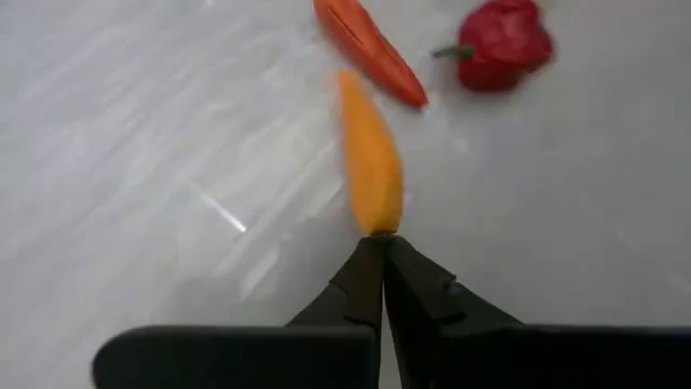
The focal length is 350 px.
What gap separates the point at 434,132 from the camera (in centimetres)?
13.1

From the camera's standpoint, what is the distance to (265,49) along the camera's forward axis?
0.132 meters

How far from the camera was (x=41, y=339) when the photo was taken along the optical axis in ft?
0.364

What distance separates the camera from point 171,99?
4.98 inches

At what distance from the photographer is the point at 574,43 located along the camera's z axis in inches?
5.59

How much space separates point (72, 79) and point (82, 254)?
0.063 meters

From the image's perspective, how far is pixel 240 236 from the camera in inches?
4.75

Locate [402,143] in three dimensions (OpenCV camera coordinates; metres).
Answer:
(0.020, -0.020, 0.130)

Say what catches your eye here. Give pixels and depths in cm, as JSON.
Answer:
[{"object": "thin orange carrot stick", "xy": [368, 151], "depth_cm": 11.4}, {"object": "red berry", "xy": [499, 45], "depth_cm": 11.7}, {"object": "red-orange stick", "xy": [371, 49], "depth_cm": 12.4}]

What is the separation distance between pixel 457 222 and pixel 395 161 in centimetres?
3.4

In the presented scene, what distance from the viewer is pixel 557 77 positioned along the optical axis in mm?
139

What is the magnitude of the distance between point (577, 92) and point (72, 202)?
0.629 ft

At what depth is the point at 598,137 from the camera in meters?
0.136

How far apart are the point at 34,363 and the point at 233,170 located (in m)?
0.087

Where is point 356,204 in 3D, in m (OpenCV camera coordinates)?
(0.003, 0.002, 0.115)
